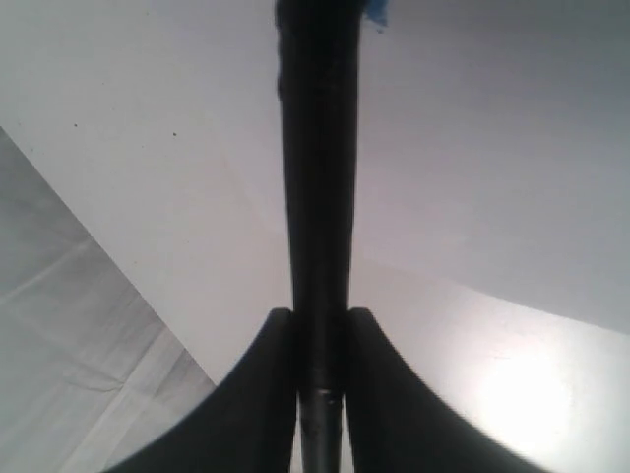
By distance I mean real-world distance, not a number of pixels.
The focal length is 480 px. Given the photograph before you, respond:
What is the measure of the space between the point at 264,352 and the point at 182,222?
0.163m

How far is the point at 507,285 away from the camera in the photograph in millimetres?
144

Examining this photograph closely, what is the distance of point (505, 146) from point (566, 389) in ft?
0.354

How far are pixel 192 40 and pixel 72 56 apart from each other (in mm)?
70

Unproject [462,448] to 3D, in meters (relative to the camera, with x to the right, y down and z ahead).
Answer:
(0.019, 0.031, 0.064)

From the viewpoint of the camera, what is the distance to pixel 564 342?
0.494 feet

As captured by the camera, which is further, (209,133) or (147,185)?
(147,185)

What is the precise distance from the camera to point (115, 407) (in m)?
0.530

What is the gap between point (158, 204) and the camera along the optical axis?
0.799 feet

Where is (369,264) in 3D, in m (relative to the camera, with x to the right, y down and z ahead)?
(0.020, 0.019, 0.178)

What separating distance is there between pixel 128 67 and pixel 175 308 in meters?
0.261

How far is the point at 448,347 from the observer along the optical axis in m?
0.193

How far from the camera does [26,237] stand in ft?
1.269

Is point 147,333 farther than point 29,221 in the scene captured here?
Yes

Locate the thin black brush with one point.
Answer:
[317,198]

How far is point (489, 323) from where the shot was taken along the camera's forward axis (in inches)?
6.49

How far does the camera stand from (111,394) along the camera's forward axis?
1.706 feet

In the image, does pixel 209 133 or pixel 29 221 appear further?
pixel 29 221
